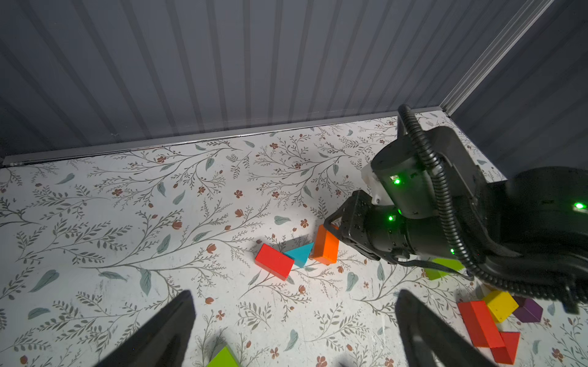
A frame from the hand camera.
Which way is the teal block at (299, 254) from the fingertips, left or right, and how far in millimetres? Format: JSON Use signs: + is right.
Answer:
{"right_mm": 9}
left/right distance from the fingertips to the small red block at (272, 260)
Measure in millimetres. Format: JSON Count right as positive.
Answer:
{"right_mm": -34}
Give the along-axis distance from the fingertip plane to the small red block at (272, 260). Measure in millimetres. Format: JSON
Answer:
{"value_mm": 179}
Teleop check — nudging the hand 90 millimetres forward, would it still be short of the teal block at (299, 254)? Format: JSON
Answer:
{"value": true}
